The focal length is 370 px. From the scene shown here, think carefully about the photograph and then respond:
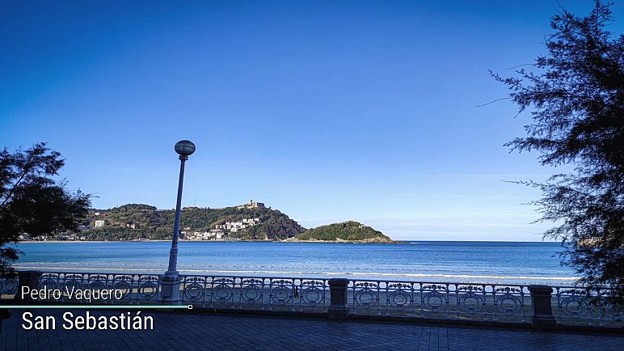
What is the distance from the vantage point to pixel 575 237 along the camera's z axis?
189 inches

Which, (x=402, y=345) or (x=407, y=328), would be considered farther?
(x=407, y=328)

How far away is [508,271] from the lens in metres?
55.4

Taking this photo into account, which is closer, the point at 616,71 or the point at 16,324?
the point at 616,71

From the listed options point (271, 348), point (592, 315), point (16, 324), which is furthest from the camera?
point (592, 315)

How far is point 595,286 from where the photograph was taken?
493cm

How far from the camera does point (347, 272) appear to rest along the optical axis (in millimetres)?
54675

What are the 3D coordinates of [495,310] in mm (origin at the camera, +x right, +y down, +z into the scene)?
(4937, 3613, 9848)

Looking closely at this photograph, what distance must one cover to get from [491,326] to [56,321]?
1132 cm

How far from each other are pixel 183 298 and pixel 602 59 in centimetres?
1210

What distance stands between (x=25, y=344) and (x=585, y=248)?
32.6 ft

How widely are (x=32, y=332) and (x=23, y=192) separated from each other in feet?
12.3

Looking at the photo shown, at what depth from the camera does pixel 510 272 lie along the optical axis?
2130 inches

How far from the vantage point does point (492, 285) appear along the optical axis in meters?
10.3

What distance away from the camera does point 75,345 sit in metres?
7.38

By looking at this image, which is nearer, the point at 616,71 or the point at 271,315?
the point at 616,71

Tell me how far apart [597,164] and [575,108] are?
2.65ft

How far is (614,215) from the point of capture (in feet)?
14.8

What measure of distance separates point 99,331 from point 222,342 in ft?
10.5

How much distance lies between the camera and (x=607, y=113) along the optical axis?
465 cm

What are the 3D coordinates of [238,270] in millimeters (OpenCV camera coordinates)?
(-10863, 14110, 54620)

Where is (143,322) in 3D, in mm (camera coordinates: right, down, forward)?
(-4481, 3901, 9773)

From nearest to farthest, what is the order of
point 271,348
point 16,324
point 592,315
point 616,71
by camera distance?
point 616,71
point 271,348
point 16,324
point 592,315
